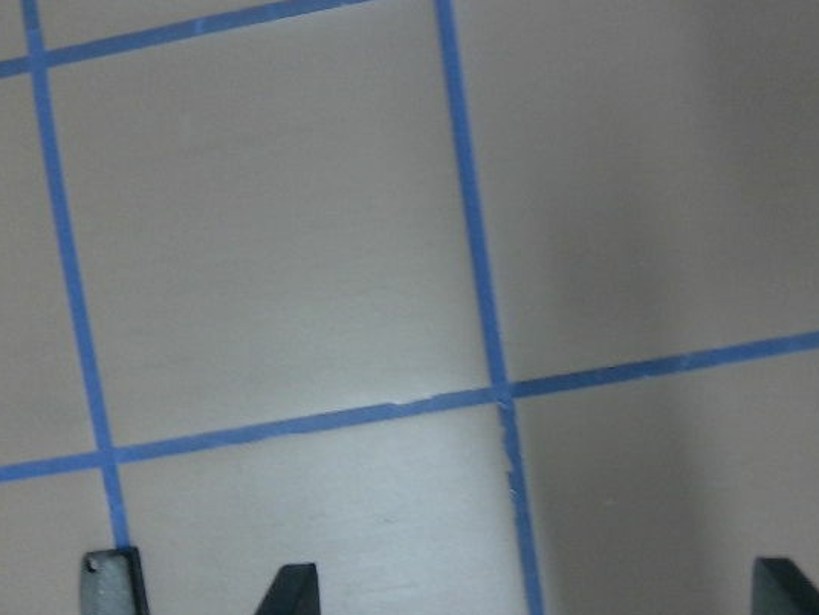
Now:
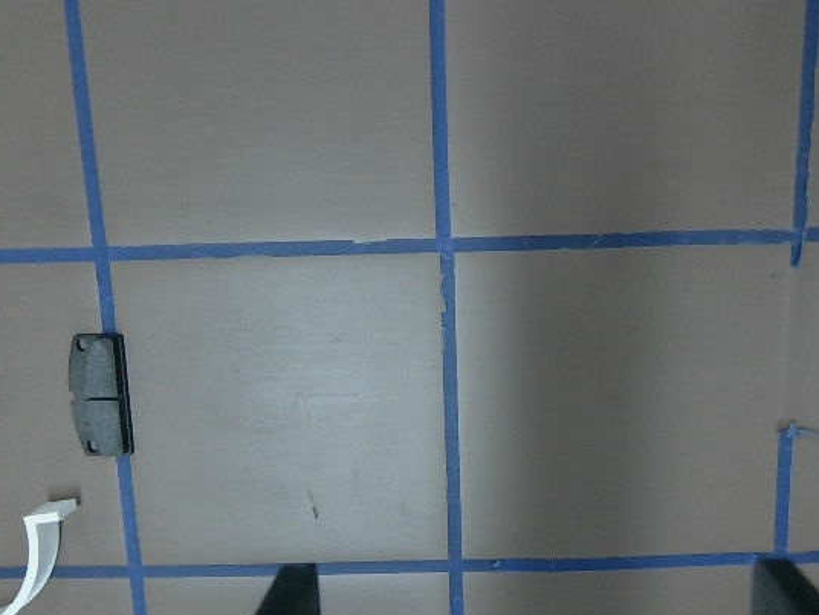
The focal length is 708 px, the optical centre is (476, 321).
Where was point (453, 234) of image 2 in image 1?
[509, 379]
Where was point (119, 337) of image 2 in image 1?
[134, 551]
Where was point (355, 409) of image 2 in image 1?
[419, 604]
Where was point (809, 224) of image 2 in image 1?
out of view
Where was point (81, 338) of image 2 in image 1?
[91, 558]
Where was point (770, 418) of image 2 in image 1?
out of view
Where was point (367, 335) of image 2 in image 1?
[422, 513]
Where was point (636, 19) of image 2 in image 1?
[688, 101]
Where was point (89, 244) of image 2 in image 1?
[93, 448]
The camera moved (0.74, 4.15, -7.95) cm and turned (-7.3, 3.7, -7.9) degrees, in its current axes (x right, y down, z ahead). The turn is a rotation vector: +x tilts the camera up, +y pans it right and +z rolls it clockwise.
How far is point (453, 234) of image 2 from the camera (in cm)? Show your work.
Match in image 1: (509, 379)
Lens distortion: small
Corrected for the turn = (509, 379) rotated by (7.3, -3.7, 7.9) degrees = (461, 290)
Disparity in y = 290 - 234 = 56 px
Pixels from centre = 290 - 321 = -31 px
Depth = (focal length · move down - pixels from centre · move ahead) / disparity = (708 · 4.15 - (-31) · (-7.95)) / 56 = (2938.2 - 246.45) / 56 = 2691.75 / 56 = 48.1 cm
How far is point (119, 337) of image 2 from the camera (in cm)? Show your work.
Match in image 1: (134, 551)
Lens distortion: small
Corrected for the turn = (134, 551) rotated by (7.3, -3.7, 7.9) degrees = (64, 409)
Disparity in y = 409 - 337 = 72 px
Pixels from centre = 409 - 321 = 88 px
Depth = (focal length · move down - pixels from centre · move ahead) / disparity = (708 · 4.15 - 88 · (-7.95)) / 72 = (2938.2 - (-699.6)) / 72 = 3637.8 / 72 = 50.5 cm
